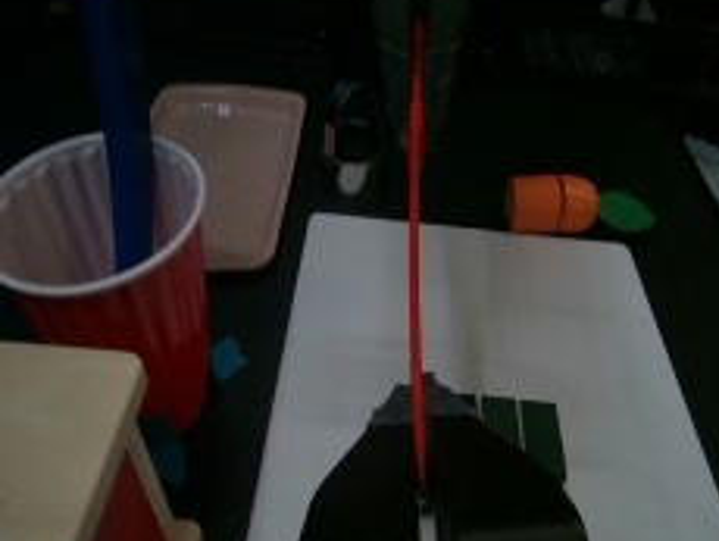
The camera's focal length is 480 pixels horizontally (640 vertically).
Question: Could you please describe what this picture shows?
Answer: A dim view of a dark tabletop shows a white board, a red cup with a blue item standing in it, a pinkish tray, an orange toy-like piece with a green end, and a thin red object at the gripper.

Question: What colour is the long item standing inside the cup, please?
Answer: It is blue.

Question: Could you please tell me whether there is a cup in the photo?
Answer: Yes, there is.

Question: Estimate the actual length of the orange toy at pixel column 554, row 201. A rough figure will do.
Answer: 8 cm

